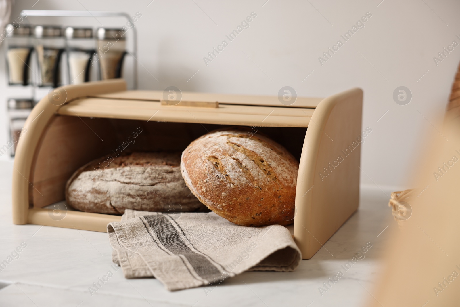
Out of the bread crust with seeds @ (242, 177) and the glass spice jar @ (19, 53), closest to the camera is the bread crust with seeds.
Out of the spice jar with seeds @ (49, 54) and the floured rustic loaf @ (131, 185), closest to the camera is the floured rustic loaf.
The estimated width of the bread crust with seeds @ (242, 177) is 6 inches.
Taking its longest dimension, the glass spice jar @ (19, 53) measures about 4 inches.
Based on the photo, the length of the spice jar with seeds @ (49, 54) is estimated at 4 inches.
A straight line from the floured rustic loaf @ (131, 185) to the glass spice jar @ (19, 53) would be 17 inches long.
